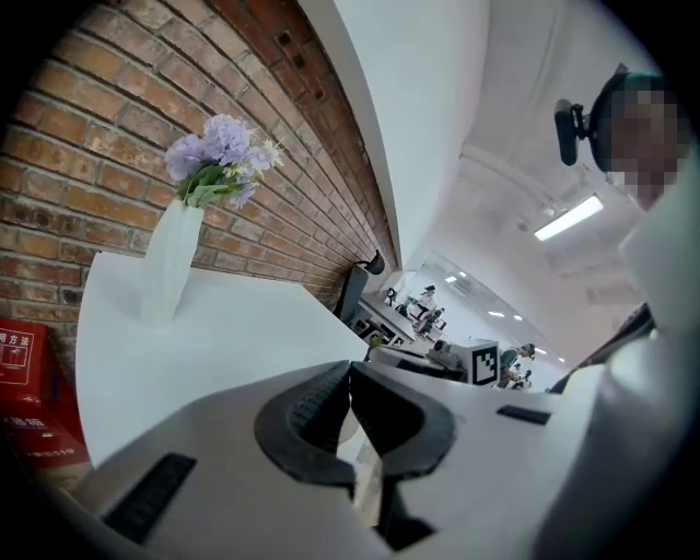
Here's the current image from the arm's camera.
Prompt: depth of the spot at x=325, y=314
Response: About 76.2cm

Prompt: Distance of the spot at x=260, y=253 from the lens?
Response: About 56.7cm

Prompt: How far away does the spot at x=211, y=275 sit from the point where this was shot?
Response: About 42.3cm

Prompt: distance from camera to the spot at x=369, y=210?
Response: About 101.1cm

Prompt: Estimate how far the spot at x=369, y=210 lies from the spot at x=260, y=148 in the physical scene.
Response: About 96.1cm

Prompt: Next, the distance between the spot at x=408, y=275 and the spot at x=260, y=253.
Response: About 316.1cm

